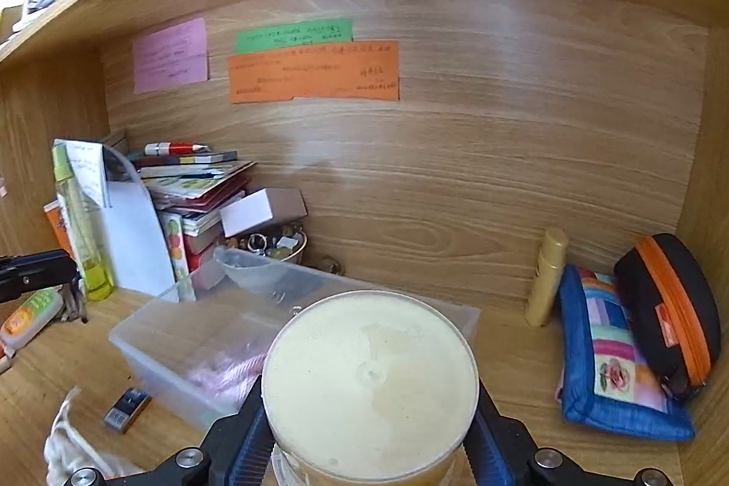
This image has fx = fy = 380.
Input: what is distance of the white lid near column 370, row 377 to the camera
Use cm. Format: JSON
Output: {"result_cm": 8.7}
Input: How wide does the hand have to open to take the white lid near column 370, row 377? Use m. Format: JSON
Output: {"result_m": 0.053}
